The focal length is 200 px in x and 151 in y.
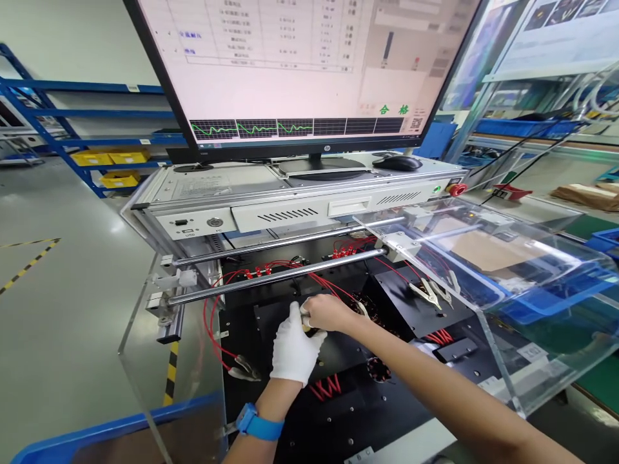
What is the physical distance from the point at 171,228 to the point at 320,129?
0.355m

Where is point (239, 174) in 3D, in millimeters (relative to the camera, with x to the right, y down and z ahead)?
(-148, -160, 434)

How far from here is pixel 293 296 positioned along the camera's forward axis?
585 millimetres

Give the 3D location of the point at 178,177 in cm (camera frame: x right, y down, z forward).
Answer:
(-26.4, -14.4, 41.5)

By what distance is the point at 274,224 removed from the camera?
0.368 metres

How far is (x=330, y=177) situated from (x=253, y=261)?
501mm

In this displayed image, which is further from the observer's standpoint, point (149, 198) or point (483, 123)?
point (483, 123)

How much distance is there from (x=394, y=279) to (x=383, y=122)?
1.558 ft

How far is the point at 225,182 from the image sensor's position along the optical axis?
392 mm

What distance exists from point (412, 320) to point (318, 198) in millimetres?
418

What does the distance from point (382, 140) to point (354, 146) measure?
0.065 meters

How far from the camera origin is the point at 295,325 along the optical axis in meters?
0.348

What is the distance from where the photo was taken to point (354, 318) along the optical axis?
12.52 inches

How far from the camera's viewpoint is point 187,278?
0.291 m

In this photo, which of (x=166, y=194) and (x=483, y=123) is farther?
(x=483, y=123)

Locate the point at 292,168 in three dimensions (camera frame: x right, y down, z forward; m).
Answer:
(-0.036, -0.183, 0.451)

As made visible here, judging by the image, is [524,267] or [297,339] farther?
[524,267]

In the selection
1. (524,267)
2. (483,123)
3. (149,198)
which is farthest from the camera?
(483,123)

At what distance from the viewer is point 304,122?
1.235 ft

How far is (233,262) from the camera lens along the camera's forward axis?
723mm

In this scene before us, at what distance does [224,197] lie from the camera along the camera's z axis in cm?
32.8

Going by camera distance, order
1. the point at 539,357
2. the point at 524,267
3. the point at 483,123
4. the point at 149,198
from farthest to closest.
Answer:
1. the point at 483,123
2. the point at 524,267
3. the point at 539,357
4. the point at 149,198

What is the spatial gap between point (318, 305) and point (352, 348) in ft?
0.567
